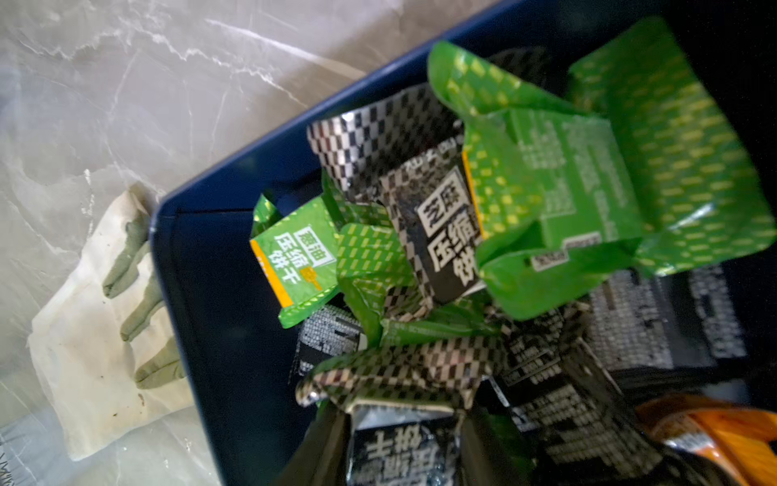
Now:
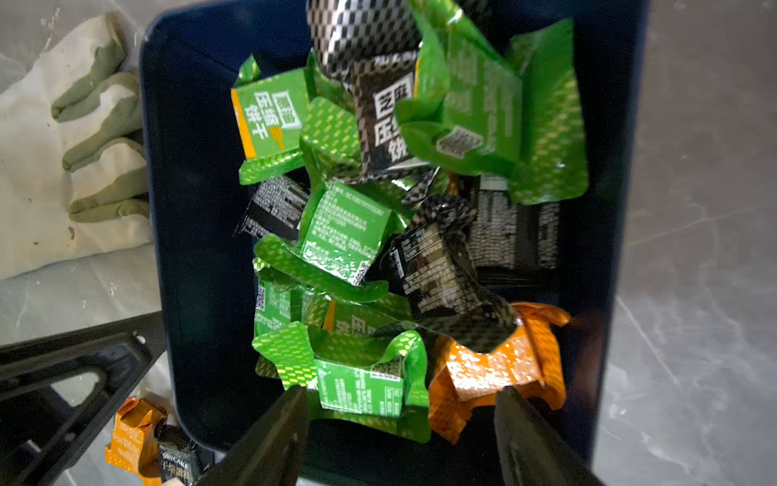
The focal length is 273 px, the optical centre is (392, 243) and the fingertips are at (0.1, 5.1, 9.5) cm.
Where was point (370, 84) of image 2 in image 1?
[408, 197]
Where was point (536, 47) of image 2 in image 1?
[609, 66]
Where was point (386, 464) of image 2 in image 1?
out of view
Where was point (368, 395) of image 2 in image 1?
out of view
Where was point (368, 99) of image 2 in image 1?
[411, 220]
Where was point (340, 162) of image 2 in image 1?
[390, 286]
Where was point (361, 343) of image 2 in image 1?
out of view
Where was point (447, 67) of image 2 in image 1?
[525, 162]
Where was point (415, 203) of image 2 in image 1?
[504, 317]
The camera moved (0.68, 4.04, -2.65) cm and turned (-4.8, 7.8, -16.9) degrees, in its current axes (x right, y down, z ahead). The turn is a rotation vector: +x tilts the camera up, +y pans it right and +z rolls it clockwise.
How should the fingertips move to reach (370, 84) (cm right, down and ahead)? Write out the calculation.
In image 1: (408, 197)
Lens distortion: small, but non-square pixels can throw off triangulation
Depth by eye: about 11.1 cm
Right of the camera: about -0.9 cm
Down from the camera: about -6.1 cm
Offset = (right, down, depth) - fingertips = (-0.9, -6.1, 11.1) - (0.1, 5.1, 9.5) = (-1.0, -11.2, 1.6) cm
Would closing now pinch that exact spot? no
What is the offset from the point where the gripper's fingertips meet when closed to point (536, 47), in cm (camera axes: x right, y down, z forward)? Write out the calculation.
In image 1: (609, 66)
Lens distortion: small
Without the rotation = (609, 66) rotated by (4.8, -7.8, 16.9) degrees = (603, 116)
Parallax in y = 116 - 47 = 69 px
Pixels from centre = 116 - 243 = -127 px
Depth = (focal length * move down - pixels from centre * move ahead) / parallax = (273 * 4.04 - (-127) * (-2.65)) / 69 = (1102.92 - 336.55) / 69 = 766.37 / 69 = 11.1 cm
Right of the camera: about 5.8 cm
Down from the camera: about -7.4 cm
Offset = (right, down, depth) - fingertips = (5.8, -7.4, 11.1) - (0.1, 5.1, 9.5) = (5.7, -12.5, 1.6) cm
Would closing now pinch that exact spot? no
